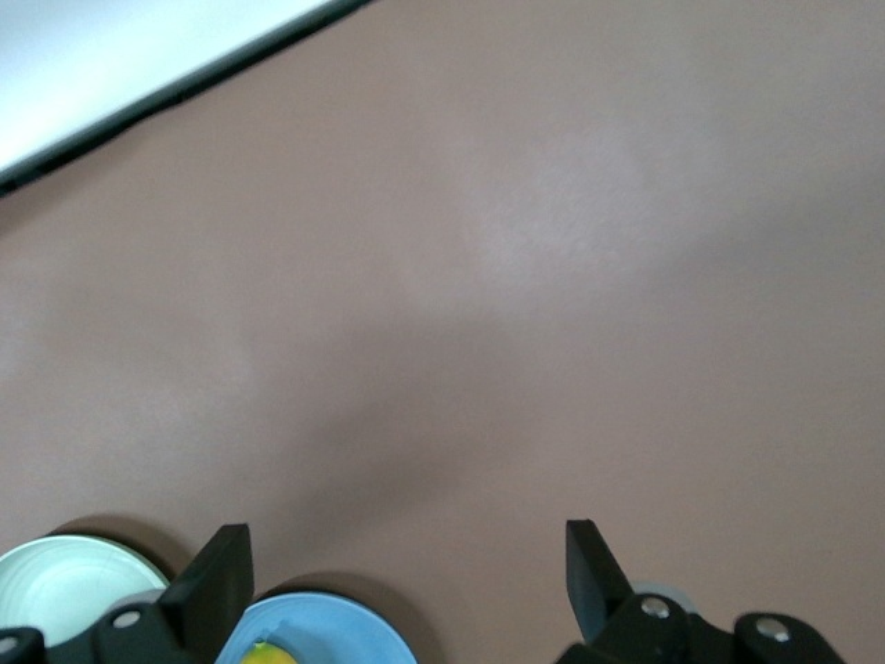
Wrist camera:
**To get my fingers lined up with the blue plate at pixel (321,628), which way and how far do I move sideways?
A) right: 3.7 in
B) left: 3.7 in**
B

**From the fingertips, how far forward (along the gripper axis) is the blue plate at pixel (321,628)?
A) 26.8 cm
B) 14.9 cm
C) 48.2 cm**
A

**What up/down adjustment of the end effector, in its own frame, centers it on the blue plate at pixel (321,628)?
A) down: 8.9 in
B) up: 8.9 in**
A

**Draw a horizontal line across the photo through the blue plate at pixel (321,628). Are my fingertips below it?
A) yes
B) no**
B

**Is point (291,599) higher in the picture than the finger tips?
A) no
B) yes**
A

